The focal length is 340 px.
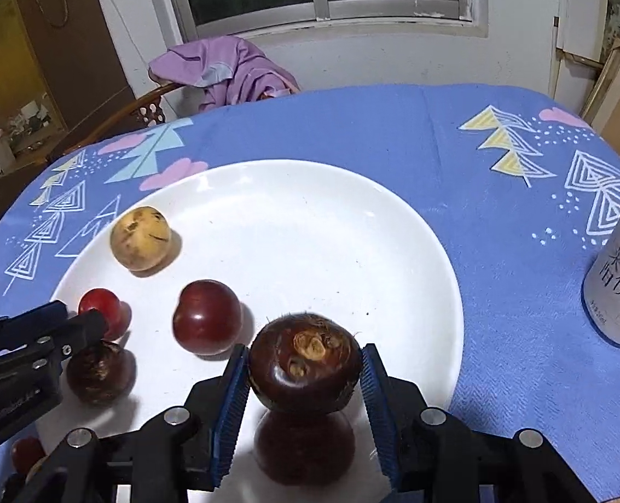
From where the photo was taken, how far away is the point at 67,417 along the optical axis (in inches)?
5.50

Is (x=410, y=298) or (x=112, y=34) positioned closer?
(x=410, y=298)

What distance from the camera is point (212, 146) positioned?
354mm

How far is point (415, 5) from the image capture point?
3.110ft

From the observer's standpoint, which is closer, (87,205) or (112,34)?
(87,205)

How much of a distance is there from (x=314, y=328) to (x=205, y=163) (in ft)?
0.896

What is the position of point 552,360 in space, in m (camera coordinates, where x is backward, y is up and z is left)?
(-0.147, -0.059, -0.138)

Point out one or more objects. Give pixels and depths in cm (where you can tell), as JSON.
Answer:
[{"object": "red tomato", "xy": [99, 305], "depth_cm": 17.4}, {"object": "dark red plum", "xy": [207, 317], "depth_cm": 15.7}, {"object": "yellow-brown fruit", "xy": [140, 238], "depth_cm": 20.7}, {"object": "dark water chestnut", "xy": [99, 372]}, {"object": "white plate", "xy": [305, 212], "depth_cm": 23.6}]

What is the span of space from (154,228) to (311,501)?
0.189 m

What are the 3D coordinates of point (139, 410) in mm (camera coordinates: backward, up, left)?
(-157, -89, 96)

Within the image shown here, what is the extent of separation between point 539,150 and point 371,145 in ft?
0.579

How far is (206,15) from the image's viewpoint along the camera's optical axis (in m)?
1.069

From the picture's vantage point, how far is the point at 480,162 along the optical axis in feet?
0.893

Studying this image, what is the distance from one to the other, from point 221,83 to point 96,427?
92.0 centimetres

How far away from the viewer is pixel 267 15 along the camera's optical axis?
1054 mm

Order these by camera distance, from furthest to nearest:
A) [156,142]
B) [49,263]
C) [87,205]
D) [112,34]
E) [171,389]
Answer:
[112,34]
[156,142]
[87,205]
[49,263]
[171,389]

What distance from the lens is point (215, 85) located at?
33.82 inches

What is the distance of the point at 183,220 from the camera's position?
25.0cm
